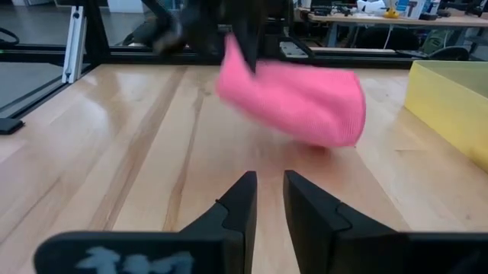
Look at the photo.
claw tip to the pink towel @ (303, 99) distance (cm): 14.4
